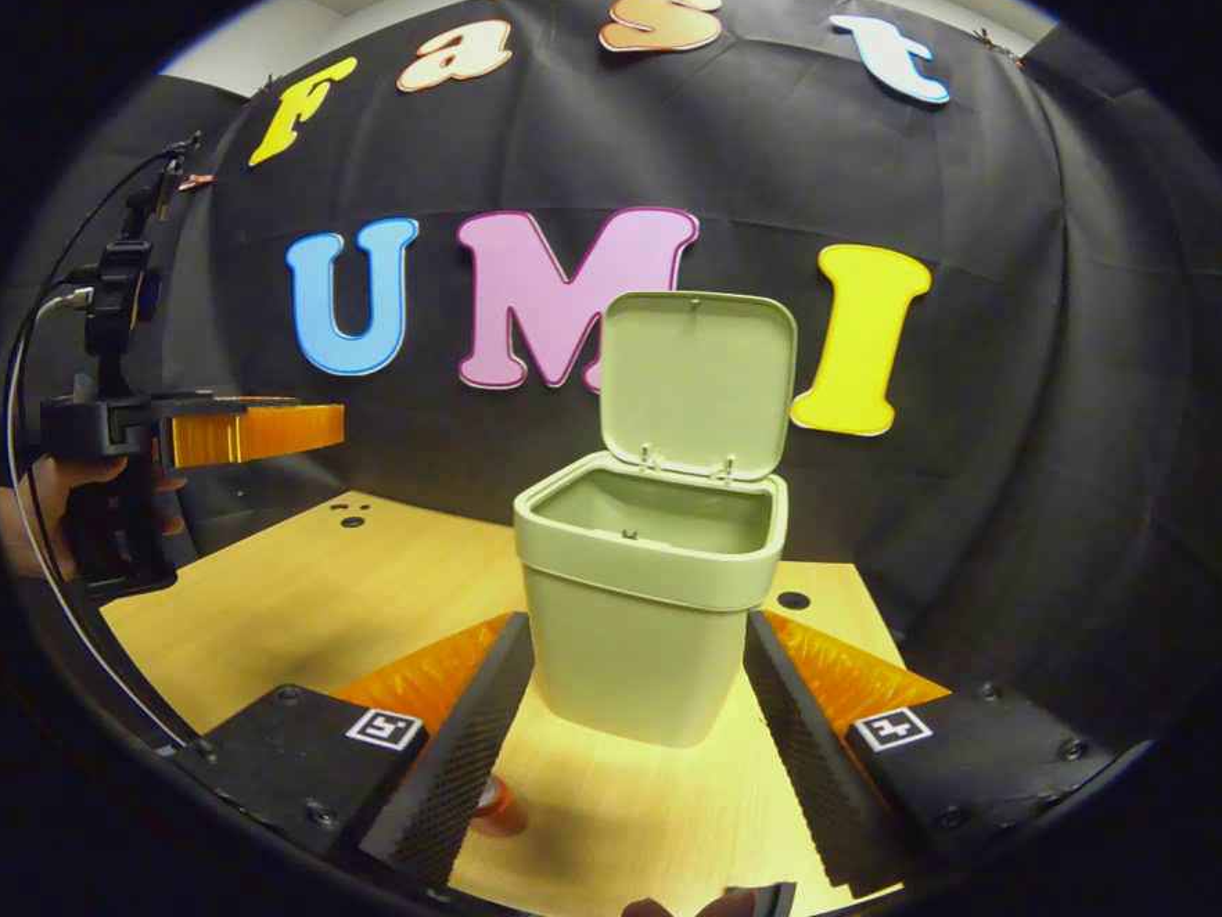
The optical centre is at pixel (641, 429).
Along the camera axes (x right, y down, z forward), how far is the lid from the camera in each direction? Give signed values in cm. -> (5.6, -9.5, 43.0)
